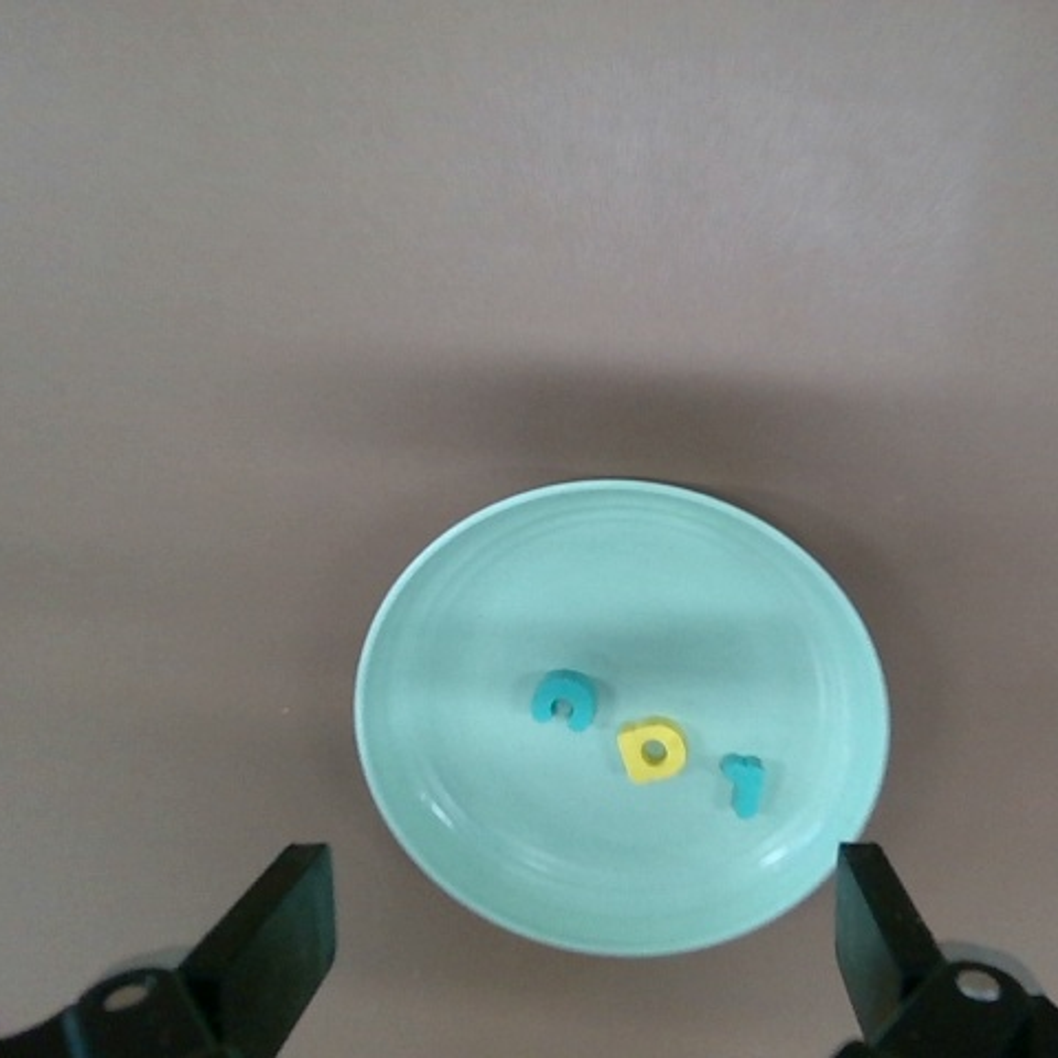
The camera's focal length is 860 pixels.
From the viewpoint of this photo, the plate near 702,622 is 32.4 cm away.
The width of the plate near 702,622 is 19.7 cm.
